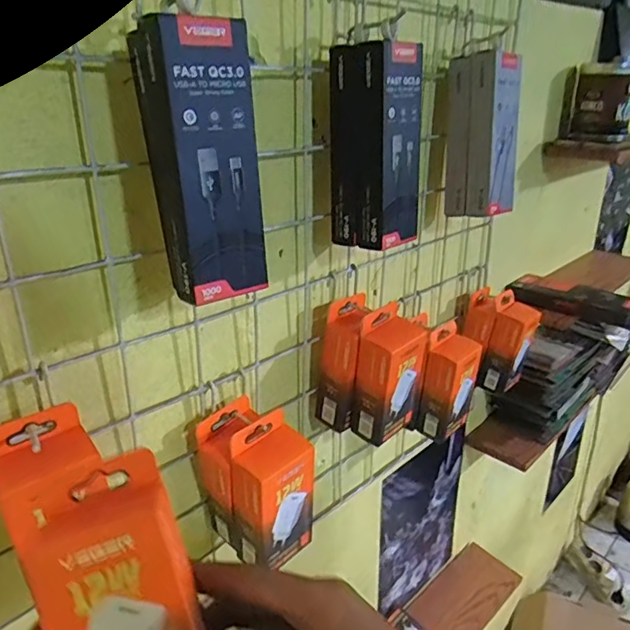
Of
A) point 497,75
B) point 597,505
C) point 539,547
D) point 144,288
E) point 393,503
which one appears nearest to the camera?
point 144,288

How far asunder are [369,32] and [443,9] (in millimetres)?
158

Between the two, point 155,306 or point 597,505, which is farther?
point 597,505

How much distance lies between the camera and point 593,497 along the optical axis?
1.922 m

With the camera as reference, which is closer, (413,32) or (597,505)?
(413,32)

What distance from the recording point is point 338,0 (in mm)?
434

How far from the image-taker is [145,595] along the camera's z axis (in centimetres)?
22.2

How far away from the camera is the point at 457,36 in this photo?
1.797 ft

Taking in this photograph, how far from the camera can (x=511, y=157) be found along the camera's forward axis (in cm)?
53.3

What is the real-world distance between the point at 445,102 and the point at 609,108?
1.188 feet

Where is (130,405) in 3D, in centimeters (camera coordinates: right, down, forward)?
(-13.0, 6.3, 37.8)

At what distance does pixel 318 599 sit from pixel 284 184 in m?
0.314

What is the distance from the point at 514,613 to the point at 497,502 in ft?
0.867

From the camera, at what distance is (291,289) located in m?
0.473

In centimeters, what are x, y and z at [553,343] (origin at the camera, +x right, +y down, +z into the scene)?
(35.3, 4.2, 79.7)

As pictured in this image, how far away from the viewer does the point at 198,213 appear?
0.298 m

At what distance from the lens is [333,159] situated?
0.434m

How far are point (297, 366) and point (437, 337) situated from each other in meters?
0.162

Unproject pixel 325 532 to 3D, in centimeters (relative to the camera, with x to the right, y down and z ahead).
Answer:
(1.6, 33.4, 82.5)

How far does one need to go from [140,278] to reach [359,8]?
0.914ft

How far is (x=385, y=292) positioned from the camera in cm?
57.3

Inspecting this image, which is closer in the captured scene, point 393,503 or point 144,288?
point 144,288

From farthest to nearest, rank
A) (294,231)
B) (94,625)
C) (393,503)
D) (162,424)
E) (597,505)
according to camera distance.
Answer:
(597,505) → (393,503) → (294,231) → (162,424) → (94,625)
